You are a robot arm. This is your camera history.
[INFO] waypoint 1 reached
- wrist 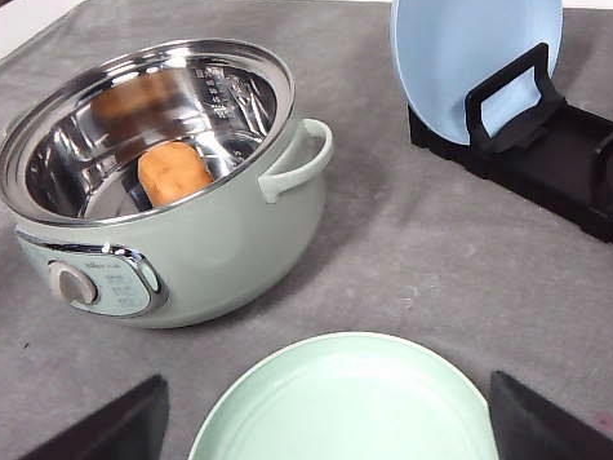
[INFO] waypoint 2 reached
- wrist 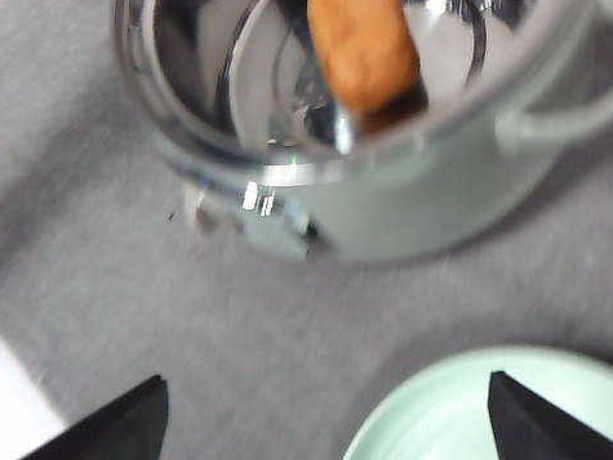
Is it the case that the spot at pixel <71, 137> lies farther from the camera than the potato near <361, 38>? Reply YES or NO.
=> YES
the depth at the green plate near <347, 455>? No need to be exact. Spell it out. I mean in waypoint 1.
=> fifteen inches
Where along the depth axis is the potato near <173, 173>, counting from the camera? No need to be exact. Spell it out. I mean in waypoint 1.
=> nineteen inches
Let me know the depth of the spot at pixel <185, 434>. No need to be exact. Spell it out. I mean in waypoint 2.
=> fifteen inches
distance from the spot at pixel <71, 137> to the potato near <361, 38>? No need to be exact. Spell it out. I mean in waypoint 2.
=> twelve inches
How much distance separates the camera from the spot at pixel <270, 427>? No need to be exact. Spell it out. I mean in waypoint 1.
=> sixteen inches
